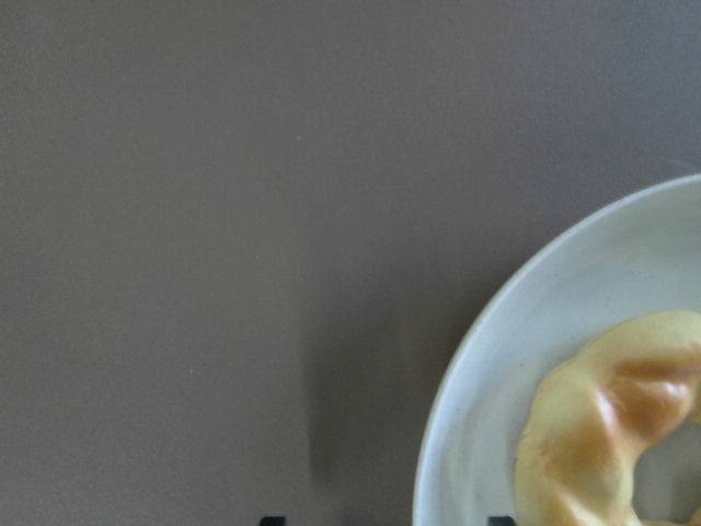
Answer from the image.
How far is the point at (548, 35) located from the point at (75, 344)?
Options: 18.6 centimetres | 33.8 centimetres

18.6 centimetres

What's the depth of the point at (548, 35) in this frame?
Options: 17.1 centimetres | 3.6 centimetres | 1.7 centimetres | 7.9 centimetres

17.1 centimetres

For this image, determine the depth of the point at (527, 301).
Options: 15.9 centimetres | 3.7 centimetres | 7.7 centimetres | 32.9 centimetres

15.9 centimetres

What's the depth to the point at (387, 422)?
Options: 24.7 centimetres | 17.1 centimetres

17.1 centimetres

